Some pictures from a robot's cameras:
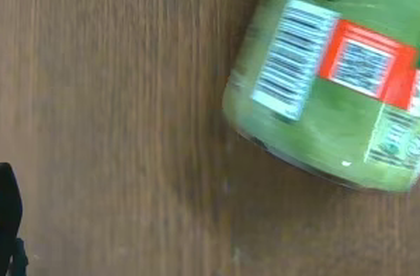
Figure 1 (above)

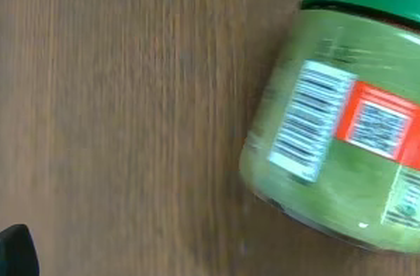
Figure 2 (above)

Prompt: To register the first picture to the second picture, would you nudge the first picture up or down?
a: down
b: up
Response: a

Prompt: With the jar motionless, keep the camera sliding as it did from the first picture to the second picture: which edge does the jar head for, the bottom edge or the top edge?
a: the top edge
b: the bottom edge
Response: b

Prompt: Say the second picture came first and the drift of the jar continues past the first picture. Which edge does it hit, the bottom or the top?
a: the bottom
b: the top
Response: b

